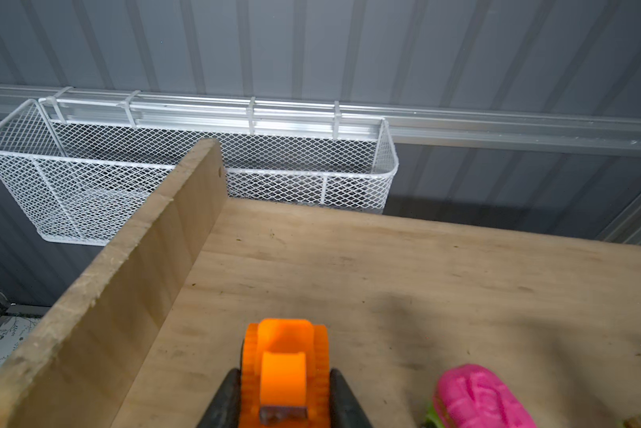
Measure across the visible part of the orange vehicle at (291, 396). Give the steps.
Real span ≈ 2.6 cm
Edge pixels: (241, 396), (328, 396)
Span in pixels = 328 - 241 = 87 px
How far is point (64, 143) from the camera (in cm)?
33.7
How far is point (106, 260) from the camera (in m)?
0.115
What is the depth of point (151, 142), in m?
0.327
